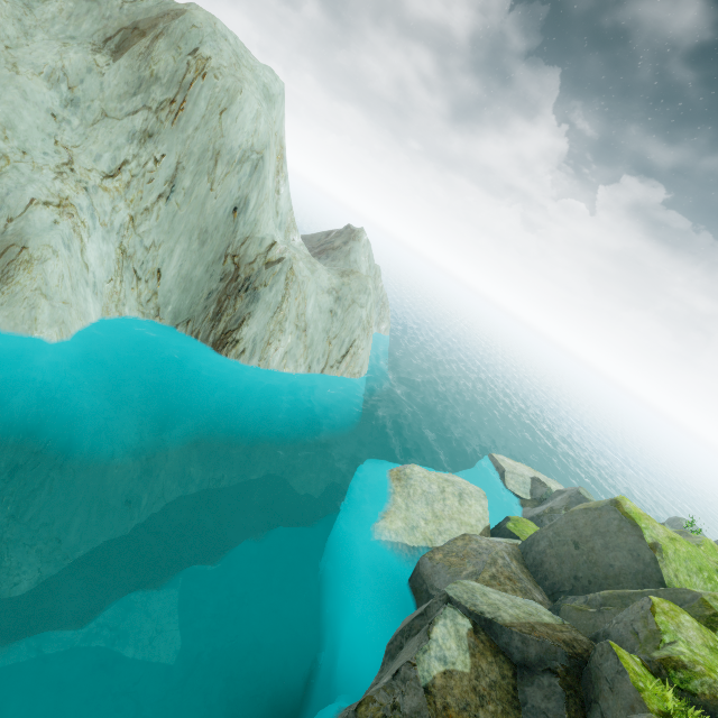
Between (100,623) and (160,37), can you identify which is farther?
(160,37)

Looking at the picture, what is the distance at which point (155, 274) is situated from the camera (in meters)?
18.4

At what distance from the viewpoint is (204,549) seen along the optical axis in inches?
751

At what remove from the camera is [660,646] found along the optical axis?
290 inches

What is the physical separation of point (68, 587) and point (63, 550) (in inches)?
63.1

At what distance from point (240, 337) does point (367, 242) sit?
68.0 feet

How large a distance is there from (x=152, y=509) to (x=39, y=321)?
10517 mm

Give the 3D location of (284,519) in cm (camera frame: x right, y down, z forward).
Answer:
(-466, 1005, 2242)

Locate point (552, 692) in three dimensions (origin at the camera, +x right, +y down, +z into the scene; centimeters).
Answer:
(388, 669, 720)

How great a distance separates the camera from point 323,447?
26.5 m

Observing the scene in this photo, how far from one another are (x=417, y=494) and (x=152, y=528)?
13.7 meters

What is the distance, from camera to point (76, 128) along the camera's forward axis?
1545cm

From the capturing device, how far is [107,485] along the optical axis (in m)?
16.4

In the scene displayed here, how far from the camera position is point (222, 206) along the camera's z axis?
1867 centimetres

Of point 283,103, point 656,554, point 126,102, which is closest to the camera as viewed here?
point 656,554

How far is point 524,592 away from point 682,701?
6.64m

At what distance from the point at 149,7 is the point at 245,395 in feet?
62.7

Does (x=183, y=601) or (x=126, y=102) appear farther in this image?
(x=126, y=102)

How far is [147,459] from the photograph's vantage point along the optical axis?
17.4 metres

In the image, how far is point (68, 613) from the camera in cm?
1442

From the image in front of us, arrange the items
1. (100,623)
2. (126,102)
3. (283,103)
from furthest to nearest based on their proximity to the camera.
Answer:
1. (283,103)
2. (126,102)
3. (100,623)

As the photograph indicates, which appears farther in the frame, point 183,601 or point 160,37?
point 160,37

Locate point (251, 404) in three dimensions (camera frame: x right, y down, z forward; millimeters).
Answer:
(-6356, 2695, 21297)
